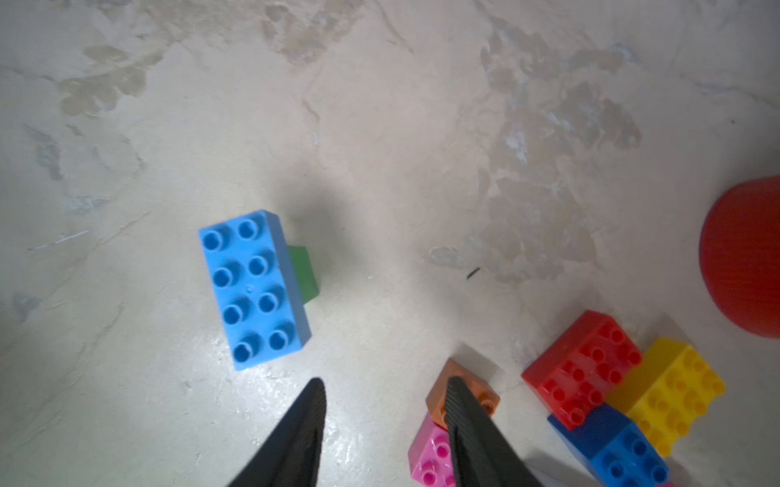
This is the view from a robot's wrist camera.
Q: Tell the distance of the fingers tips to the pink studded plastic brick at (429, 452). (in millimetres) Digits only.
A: 101
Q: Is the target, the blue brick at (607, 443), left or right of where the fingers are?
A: right
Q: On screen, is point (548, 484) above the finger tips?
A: no
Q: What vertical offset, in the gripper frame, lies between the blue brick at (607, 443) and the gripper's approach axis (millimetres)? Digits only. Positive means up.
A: -72
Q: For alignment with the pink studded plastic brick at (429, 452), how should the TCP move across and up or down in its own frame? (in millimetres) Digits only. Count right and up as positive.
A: [25, -92]
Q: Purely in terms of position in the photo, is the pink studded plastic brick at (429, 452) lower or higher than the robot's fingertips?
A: lower
